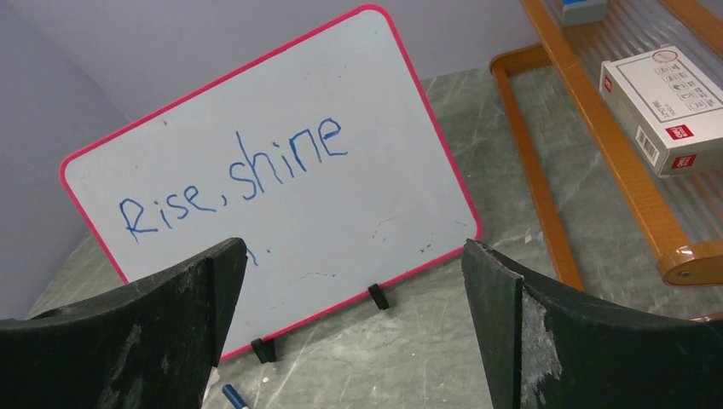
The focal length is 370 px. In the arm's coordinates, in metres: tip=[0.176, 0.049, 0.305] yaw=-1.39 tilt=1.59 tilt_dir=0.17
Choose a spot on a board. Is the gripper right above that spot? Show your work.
Board: at (294, 161)
Spot straight below the gripper: below the picture
Error right in the picture ≈ -0.127 m
Error up in the picture ≈ 0.228 m
Picture right, in the arm's axes = (cos(yaw), sin(yaw)) = (cos(-1.39), sin(-1.39)) = (0.180, -0.984)
Picture up, in the arm's axes = (-sin(yaw), cos(yaw)) = (0.984, 0.180)
Move = error right × picture right + error up × picture up = -0.127 × (0.180, -0.984) + 0.228 × (0.984, 0.180) = (0.201, 0.166) m
Target = tip + move = (0.176, 0.049) + (0.201, 0.166) = (0.377, 0.215) m
Length of the move = √(0.201² + 0.166²) = 0.261 m
Lined up (within 0.02 m)? 0.261 ≥ 0.02, so no
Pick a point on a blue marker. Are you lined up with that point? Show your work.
Blue marker: at (227, 389)
Spot straight below the gripper: below the picture
Error right in the picture ≈ -0.279 m
Error up in the picture ≈ 0.039 m
Picture right, in the arm's axes = (cos(yaw), sin(yaw)) = (cos(-1.39), sin(-1.39)) = (0.180, -0.984)
Picture up, in the arm's axes = (-sin(yaw), cos(yaw)) = (0.984, 0.180)
Move = error right × picture right + error up × picture up = -0.279 × (0.180, -0.984) + 0.039 × (0.984, 0.180) = (-0.012, 0.282) m
Target = tip + move = (0.176, 0.049) + (-0.012, 0.282) = (0.164, 0.331) m
Length of the move = √((-0.012)² + 0.282²) = 0.282 m
Lined up (within 0.02 m)? 0.282 ≥ 0.02, so no
